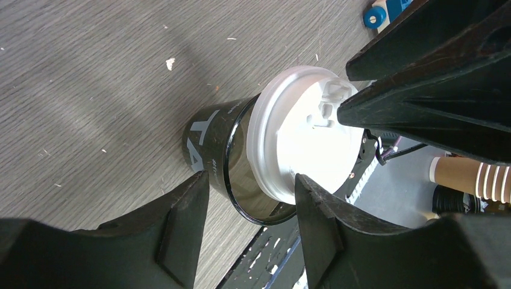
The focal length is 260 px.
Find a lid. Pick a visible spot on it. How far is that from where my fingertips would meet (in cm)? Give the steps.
Where the fingertips would meet: pixel (251, 177), depth ≈ 14.9 cm
Lid: pixel (300, 142), depth ≈ 14.4 cm
Ahead = object depth - fingertip depth = 14.4 - 14.9 = -0.5 cm
Right of the fingertips ≈ 2.8 cm
Down from the fingertips ≈ -2.0 cm
Distance = √(ahead² + right² + down²) = √((-0.5)² + 2.8² + (-2.0)²) = 3.5 cm
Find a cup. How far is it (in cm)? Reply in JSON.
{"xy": [269, 136], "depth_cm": 13.7}
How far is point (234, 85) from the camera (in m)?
0.247
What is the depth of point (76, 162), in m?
0.175
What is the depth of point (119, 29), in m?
0.181
